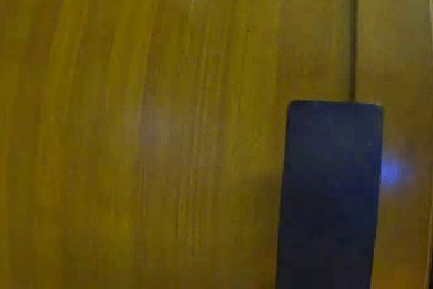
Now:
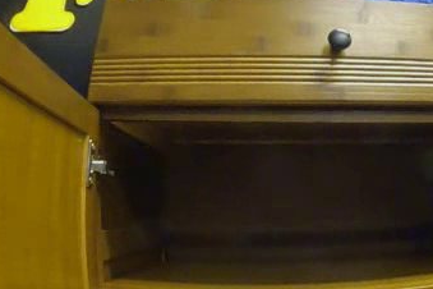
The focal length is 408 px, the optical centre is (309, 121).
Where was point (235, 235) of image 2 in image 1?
hidden
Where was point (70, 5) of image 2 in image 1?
out of view
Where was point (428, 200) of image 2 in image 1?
out of view
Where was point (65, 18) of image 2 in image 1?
out of view
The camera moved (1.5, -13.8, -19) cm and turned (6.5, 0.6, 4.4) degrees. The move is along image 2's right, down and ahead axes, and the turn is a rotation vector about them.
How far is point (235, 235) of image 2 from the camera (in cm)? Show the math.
Same point in image 1: hidden, so can't triangulate
Depth ≈ 71.7 cm
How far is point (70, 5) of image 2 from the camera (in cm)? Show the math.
Same point in image 1: out of view, so can't triangulate
Depth ≈ 86.3 cm
